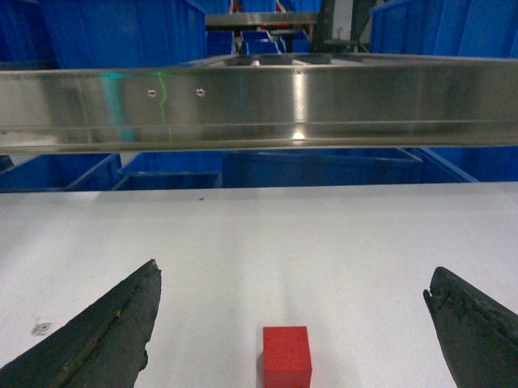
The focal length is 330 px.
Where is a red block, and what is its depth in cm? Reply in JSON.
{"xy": [286, 356], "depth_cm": 23.2}
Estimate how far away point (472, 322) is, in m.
0.08
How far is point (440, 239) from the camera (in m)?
0.39
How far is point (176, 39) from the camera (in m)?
0.81
